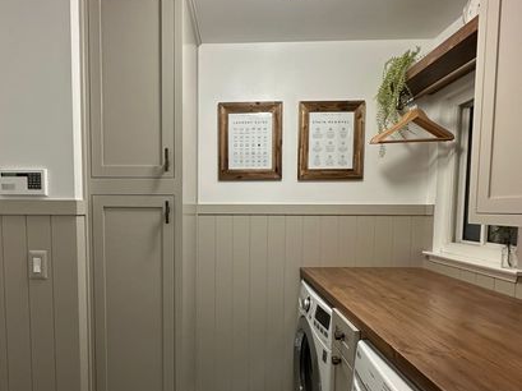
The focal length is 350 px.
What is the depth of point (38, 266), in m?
1.476
